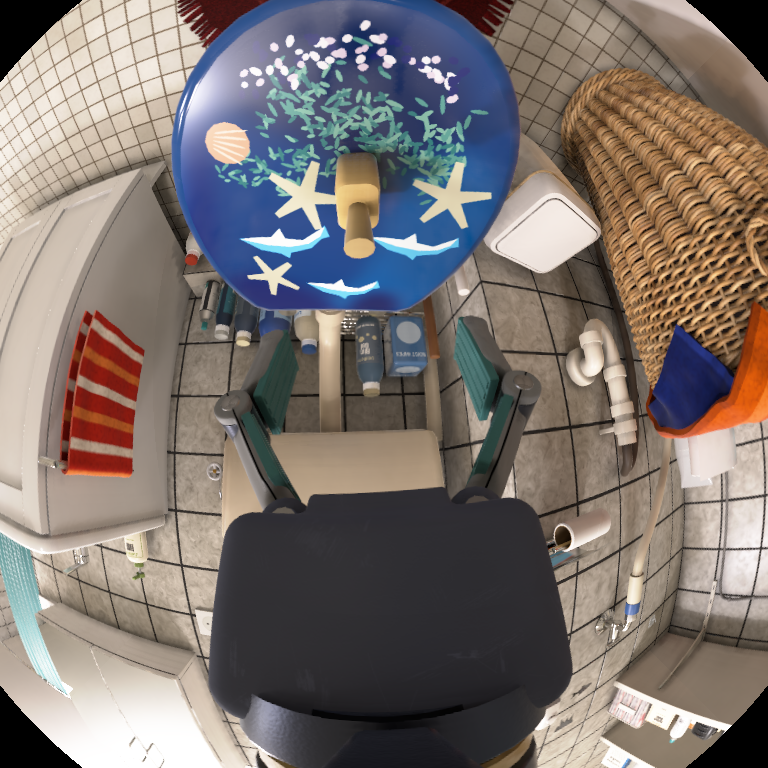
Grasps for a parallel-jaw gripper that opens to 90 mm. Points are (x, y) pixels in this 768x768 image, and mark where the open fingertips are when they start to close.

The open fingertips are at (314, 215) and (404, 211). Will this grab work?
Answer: Yes

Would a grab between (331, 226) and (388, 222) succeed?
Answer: Yes

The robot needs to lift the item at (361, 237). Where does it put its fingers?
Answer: [[331, 220], [387, 217]]

